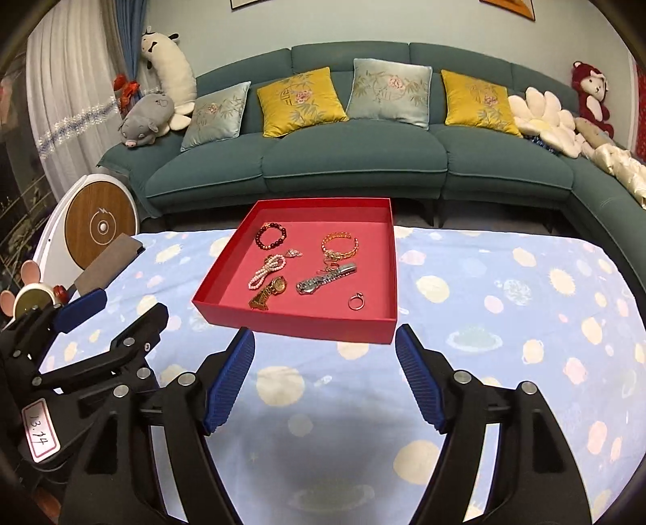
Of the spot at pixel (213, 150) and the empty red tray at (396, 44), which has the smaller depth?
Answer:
Not in view
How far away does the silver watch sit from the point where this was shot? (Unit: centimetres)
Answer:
34
